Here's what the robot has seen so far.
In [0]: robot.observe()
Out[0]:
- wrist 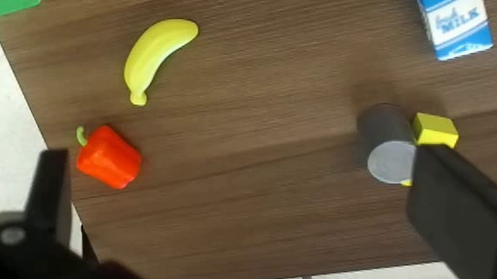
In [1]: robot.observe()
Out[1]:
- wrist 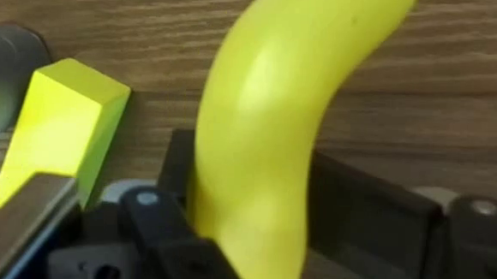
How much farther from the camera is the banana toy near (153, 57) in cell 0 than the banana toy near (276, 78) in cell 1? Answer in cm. 41.3
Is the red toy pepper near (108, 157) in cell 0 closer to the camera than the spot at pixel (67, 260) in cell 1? No
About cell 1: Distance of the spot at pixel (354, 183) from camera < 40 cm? Yes
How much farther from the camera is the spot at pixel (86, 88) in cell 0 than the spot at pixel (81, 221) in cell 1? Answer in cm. 48.3
